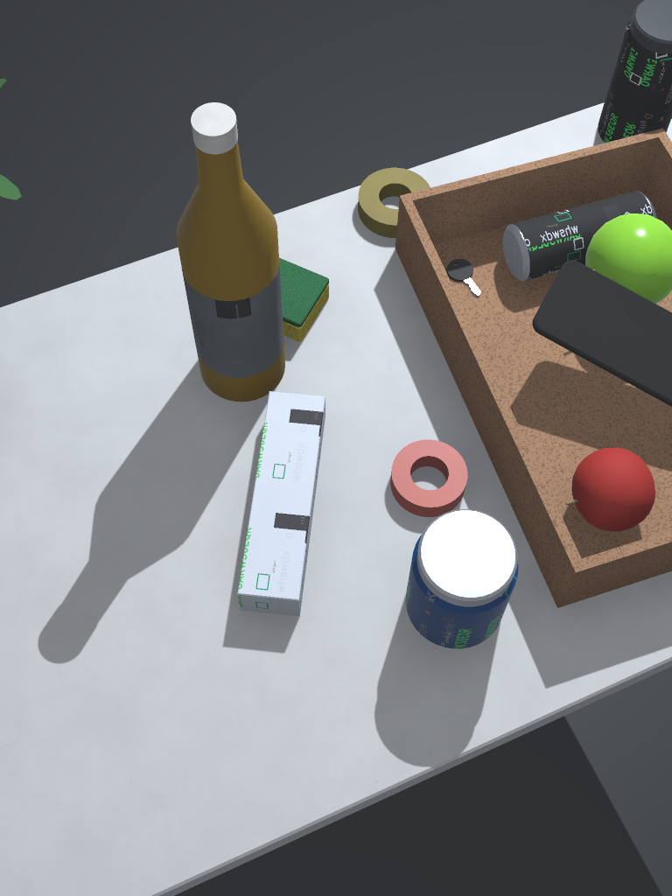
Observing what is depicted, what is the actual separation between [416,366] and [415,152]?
3.807 ft

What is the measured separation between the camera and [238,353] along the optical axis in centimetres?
92.8

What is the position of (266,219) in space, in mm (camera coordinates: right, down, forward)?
(-51, -168, 834)

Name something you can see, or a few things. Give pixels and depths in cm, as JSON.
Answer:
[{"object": "bottle", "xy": [231, 267], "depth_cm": 83.0}]

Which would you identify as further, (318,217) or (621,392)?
(318,217)

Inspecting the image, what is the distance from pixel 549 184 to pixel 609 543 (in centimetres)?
34.7

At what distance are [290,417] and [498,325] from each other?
22.2 centimetres

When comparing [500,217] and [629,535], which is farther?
[500,217]

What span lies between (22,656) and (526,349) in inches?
19.86

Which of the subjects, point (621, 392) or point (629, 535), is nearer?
point (629, 535)

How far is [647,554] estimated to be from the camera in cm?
86.1

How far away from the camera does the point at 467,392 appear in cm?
98.0

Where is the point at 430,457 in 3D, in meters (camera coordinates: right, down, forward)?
(0.080, 0.008, 0.952)

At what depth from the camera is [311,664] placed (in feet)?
2.898

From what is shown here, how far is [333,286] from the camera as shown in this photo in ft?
3.465

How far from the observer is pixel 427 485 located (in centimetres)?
95.9

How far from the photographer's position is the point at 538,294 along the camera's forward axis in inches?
41.34

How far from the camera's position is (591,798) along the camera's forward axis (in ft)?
5.017
